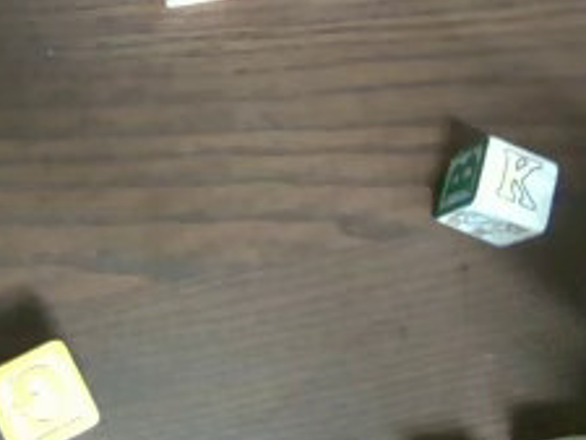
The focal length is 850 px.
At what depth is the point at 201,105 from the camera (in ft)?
1.097

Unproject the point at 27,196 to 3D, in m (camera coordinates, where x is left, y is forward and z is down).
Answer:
(0.098, 0.300, -0.009)

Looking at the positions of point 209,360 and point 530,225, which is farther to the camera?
point 530,225

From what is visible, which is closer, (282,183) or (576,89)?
(282,183)

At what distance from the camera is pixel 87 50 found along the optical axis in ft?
1.055

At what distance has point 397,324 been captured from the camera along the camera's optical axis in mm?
345

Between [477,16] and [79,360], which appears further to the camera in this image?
[477,16]

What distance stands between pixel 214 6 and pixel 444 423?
0.187m

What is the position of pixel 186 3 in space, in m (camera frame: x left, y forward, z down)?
(0.044, 0.339, -0.086)

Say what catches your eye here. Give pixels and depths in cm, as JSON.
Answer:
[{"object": "yellow block", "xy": [35, 399], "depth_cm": 25.7}]

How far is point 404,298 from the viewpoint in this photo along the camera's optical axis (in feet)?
1.143

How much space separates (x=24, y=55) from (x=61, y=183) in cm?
5.2

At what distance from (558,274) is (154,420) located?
17.9 centimetres

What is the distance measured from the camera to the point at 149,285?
31.0 cm

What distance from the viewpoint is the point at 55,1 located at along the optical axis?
32.1 centimetres

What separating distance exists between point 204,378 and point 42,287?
0.068 metres

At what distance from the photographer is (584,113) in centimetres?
40.1

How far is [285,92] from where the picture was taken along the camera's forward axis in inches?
13.75
